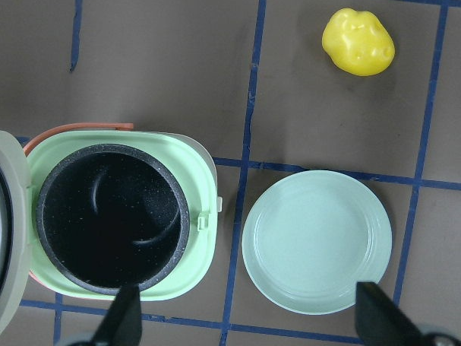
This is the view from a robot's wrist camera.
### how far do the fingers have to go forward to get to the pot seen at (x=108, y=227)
~10 in

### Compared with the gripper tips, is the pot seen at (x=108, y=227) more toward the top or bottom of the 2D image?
Top

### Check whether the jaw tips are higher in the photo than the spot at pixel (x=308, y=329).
Yes

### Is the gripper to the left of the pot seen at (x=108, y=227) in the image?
No

